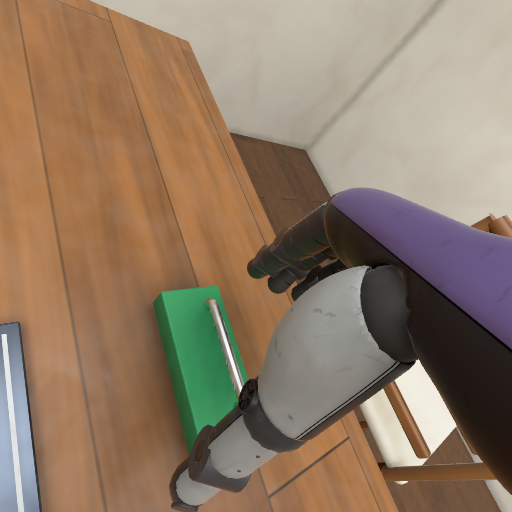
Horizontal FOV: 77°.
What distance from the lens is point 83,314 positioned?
12.13 inches

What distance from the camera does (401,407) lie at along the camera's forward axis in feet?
2.350

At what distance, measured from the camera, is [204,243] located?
43.7 centimetres

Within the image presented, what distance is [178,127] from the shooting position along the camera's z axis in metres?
0.530

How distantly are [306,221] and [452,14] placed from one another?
6.929ft

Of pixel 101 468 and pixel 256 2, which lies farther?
pixel 256 2

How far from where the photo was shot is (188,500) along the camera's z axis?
0.198 meters

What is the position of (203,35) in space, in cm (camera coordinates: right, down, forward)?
(-22.9, -96.3, 140.3)

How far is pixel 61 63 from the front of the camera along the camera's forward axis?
1.496 feet

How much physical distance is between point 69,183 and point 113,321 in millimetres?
172

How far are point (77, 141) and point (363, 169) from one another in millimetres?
1969

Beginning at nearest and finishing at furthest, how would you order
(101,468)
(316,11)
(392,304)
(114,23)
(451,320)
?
1. (451,320)
2. (392,304)
3. (101,468)
4. (114,23)
5. (316,11)

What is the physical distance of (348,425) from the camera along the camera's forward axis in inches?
16.46

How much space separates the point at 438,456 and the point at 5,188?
199.6 cm

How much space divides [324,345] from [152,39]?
0.708 metres

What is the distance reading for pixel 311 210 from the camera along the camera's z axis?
2059 millimetres

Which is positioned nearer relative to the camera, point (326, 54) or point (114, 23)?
point (114, 23)

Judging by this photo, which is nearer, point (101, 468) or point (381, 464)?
point (101, 468)

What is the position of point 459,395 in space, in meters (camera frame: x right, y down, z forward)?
(0.056, 0.038, 0.088)

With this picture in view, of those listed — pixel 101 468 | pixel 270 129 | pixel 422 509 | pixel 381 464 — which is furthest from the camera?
pixel 270 129

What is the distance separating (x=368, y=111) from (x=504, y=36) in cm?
70.8

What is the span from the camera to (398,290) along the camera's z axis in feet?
0.388

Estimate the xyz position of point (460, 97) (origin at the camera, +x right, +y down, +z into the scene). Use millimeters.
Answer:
(1053, -816, 1654)
